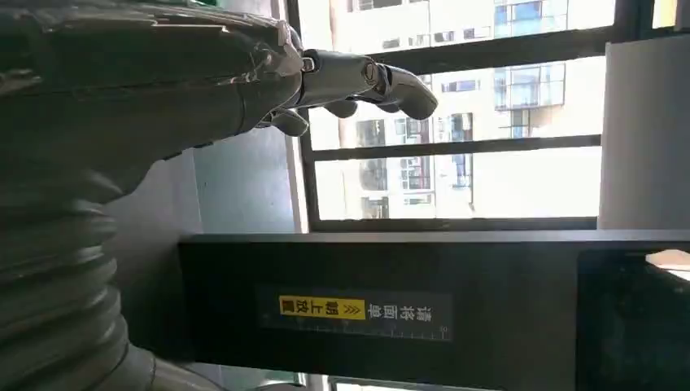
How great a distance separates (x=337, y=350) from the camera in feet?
1.10

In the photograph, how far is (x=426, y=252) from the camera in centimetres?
30.3

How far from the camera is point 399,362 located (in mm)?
318

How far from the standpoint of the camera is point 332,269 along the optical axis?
331 millimetres

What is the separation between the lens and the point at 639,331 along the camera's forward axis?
0.26 m

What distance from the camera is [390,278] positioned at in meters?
0.32

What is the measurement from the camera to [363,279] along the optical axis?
323mm

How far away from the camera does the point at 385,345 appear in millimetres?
321

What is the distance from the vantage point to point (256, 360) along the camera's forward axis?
0.37m

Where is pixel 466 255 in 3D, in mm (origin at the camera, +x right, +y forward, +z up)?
(95, 292, -46)
